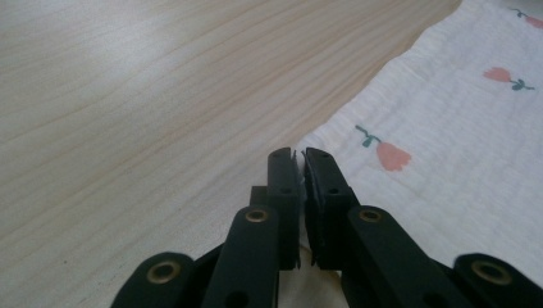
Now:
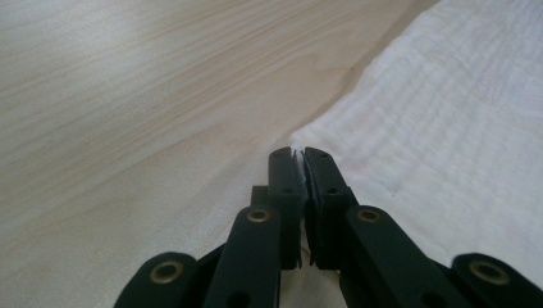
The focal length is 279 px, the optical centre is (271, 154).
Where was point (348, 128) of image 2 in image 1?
[451, 229]
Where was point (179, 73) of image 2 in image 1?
[251, 161]
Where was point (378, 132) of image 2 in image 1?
[486, 233]
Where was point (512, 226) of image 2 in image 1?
out of view
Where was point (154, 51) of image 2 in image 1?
[220, 133]
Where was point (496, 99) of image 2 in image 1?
out of view
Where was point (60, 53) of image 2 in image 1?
[120, 141]
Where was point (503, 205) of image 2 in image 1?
out of view
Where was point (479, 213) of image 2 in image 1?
out of view
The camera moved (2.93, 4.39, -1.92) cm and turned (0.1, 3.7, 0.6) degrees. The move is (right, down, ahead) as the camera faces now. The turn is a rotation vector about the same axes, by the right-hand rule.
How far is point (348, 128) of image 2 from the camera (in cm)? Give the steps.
Same point in image 1: (451, 229)
Lens distortion: small
Without the rotation = (451, 229) rotated by (-0.1, -3.7, -0.6) degrees = (427, 225)
Parallax in y = 225 - 128 = 97 px
Pixels from centre = 225 - 154 = 71 px
Depth = (focal length * move down - pixels from centre * move ahead) / parallax = (279 * 4.39 - 71 * (-1.92)) / 97 = (1224.81 - (-136.32)) / 97 = 1361.13 / 97 = 14.0 cm
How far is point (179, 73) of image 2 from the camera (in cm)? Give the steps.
Same point in image 1: (251, 161)
Lens distortion: small
Without the rotation = (251, 161) rotated by (-0.1, -3.7, -0.6) degrees = (233, 162)
Parallax in y = 162 - 73 = 89 px
Pixels from centre = 162 - 154 = 8 px
Depth = (focal length * move down - pixels from centre * move ahead) / parallax = (279 * 4.39 - 8 * (-1.92)) / 89 = (1224.81 - (-15.36)) / 89 = 1240.17 / 89 = 13.9 cm
